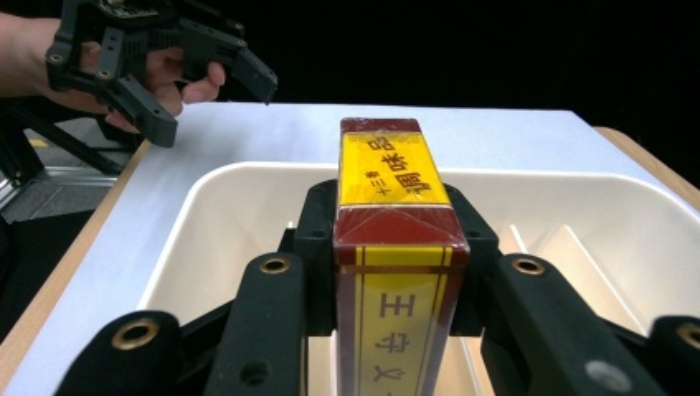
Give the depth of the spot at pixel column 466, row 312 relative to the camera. roughly 8.4 centimeters
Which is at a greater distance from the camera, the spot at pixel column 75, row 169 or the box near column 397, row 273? the spot at pixel column 75, row 169
